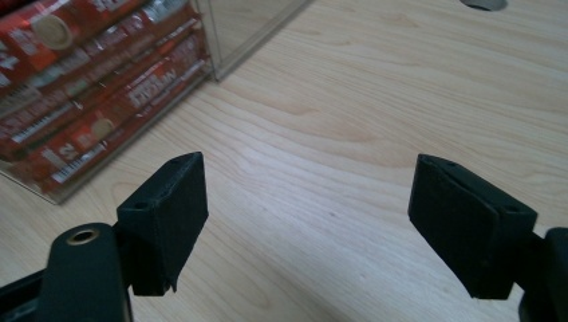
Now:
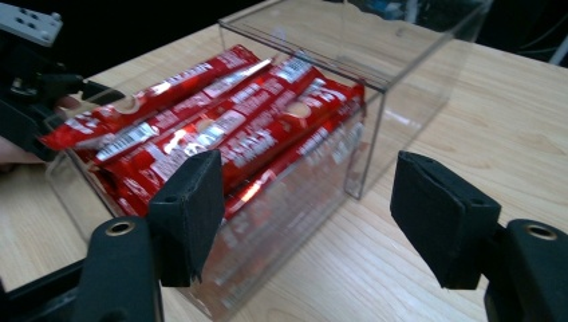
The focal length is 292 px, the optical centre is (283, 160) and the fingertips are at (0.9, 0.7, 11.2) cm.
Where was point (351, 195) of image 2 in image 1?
[209, 78]
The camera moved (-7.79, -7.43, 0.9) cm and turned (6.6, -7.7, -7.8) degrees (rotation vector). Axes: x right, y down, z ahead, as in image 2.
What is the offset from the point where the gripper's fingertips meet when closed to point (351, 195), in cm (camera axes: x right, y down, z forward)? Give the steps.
In image 1: (209, 78)
Lens distortion: small
Without the rotation = (209, 78) rotated by (-6.6, 7.7, 7.8) degrees = (260, 108)
Shift in x = 260 - 351 = -91 px
Pixels from centre = 260 - 283 = -23 px
Depth = (focal length · move right - pixels from centre · move ahead) / shift = (292 · (-7.79) - (-23) · 0.9) / (-91) = (-2274.68 - (-20.7)) / (-91) = -2253.98 / (-91) = 24.8 cm
Right of the camera = (x - centre x) · depth / focal length = (351 - 283) · 24.8 / 292 = 5.8 cm
Down from the camera = (y - centre y) · depth / focal length = (195 - 160) · 24.8 / 292 = 3.0 cm
Offset = (right, down, depth) - fingertips = (5.8, 3.0, 24.8) - (0.9, 0.7, 11.2) = (4.9, 2.3, 13.6) cm
Between the fingers? no
